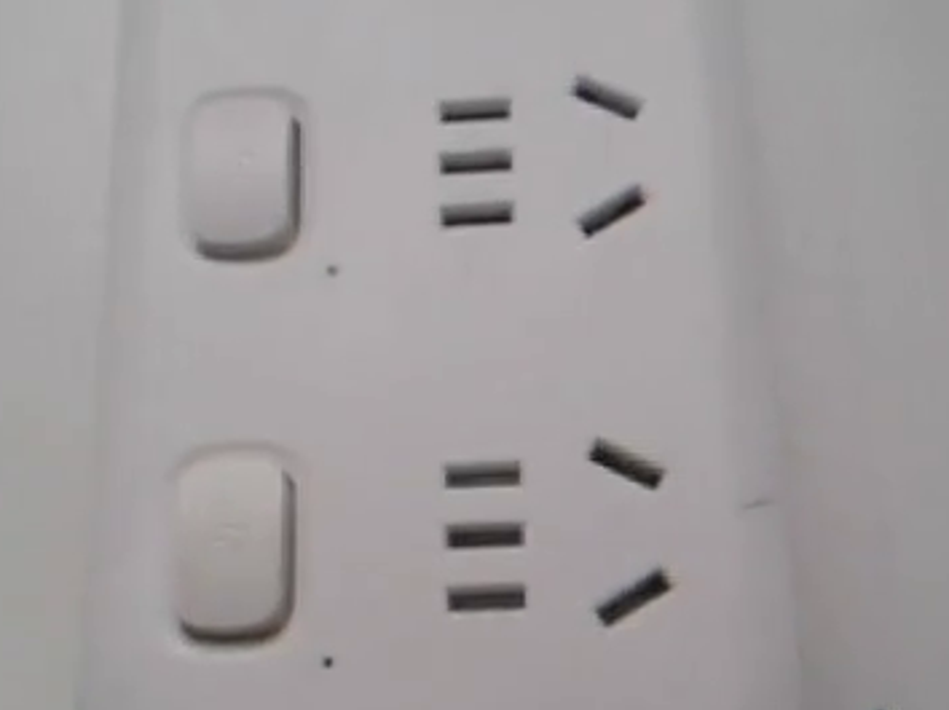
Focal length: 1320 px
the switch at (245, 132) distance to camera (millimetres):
135
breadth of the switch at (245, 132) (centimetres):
1.2
